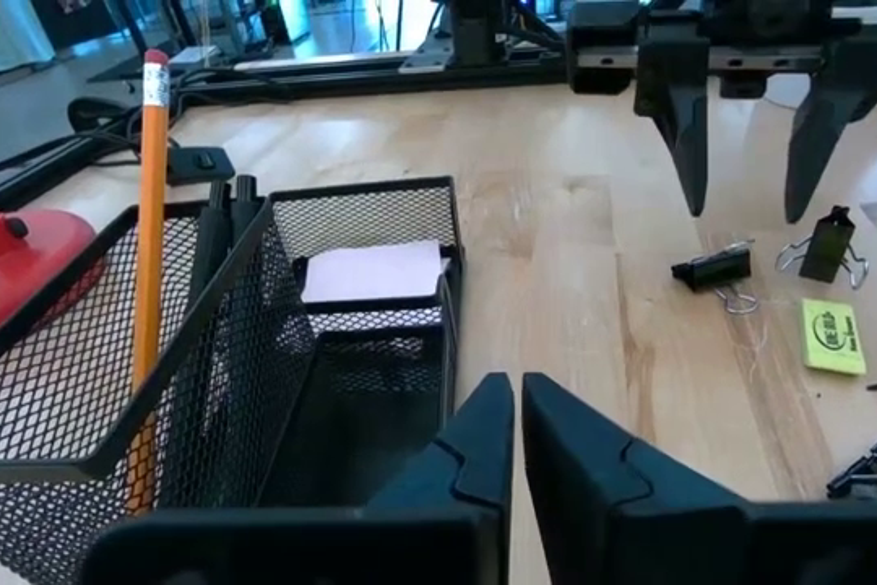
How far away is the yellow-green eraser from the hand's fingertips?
Measured from the fingertips, the yellow-green eraser is 18.2 cm away.

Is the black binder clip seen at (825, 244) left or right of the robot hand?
The side of the gripper that the black binder clip seen at (825, 244) is on is the right.

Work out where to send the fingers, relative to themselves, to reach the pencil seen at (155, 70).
The displacement from the fingertips to the pencil seen at (155, 70) in the end-effector frame is 10.8 cm to the left, 6.7 cm up and 8.4 cm forward.

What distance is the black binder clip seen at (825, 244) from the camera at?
The camera's distance to the black binder clip seen at (825, 244) comes out to 24.8 cm.

